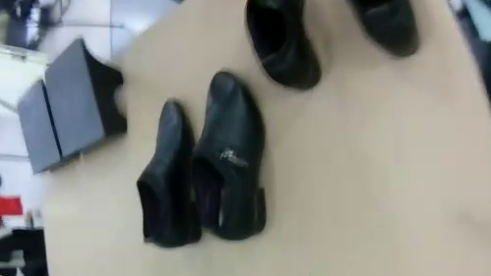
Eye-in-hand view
Does the black dress shoe @ [228, 150] measure less than 5 in from side to side? Return a boolean.
Answer:
true
Which has the larger depth value, the black dress shoe @ [228, 150] or the tall black shoe @ [275, 8]?
Answer:
the black dress shoe
Distance, the tall black shoe @ [275, 8] to the black dress shoe @ [228, 150] in inches?
Answer:
8.1 in
